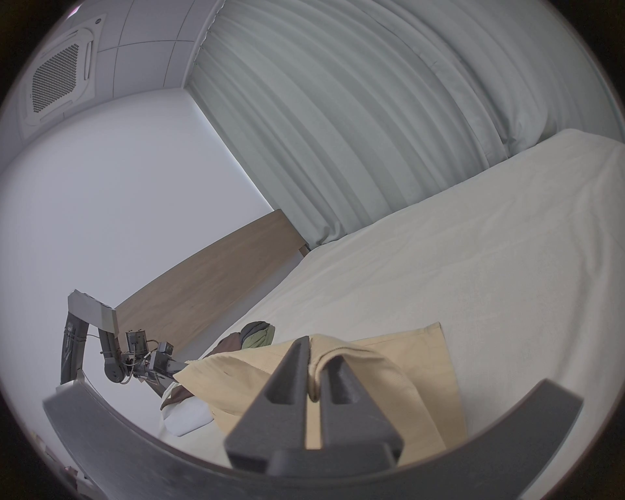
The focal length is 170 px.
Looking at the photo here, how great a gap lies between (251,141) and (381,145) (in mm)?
1028

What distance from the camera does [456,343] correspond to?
0.535 ft

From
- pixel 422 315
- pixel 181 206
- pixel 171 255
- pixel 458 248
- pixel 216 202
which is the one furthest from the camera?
pixel 216 202

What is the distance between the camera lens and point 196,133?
1.199 meters

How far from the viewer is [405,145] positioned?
0.734 m

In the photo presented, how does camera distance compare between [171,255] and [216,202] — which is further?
[216,202]

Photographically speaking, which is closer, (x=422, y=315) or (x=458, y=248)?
(x=422, y=315)

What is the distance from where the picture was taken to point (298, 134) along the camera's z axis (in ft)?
3.404

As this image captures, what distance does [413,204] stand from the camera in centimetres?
84.4

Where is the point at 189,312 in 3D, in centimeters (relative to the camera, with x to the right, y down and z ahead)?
(-68.8, 35.1, 79.4)

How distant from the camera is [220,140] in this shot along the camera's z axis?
134.6cm

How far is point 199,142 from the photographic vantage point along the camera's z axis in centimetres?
120.1

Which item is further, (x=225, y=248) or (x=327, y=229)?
(x=327, y=229)

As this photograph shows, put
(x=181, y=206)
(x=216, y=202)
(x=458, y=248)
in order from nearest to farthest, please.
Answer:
(x=458, y=248) → (x=181, y=206) → (x=216, y=202)

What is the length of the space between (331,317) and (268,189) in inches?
47.88

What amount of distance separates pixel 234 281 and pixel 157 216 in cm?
70.2

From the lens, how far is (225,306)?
0.931m

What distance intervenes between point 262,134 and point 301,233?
874mm

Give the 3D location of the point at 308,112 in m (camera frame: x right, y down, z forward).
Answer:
(-0.018, -0.873, 0.885)

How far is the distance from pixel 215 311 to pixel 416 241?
1061 mm

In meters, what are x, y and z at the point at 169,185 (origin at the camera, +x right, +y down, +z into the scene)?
(-1.054, -0.482, 0.974)

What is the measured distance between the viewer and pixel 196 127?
3.984 ft

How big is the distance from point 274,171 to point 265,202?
0.310 metres
